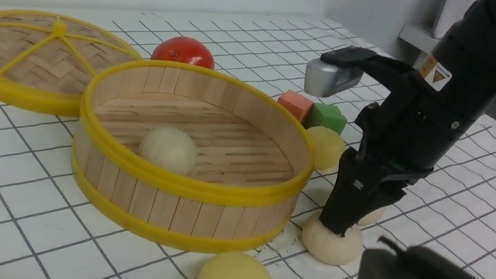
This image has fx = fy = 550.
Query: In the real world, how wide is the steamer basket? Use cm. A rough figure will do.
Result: about 20 cm
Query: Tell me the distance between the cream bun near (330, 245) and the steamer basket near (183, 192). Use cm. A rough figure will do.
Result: about 15 cm
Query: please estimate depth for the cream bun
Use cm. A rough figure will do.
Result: about 48 cm
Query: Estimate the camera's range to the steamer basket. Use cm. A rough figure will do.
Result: about 42 cm
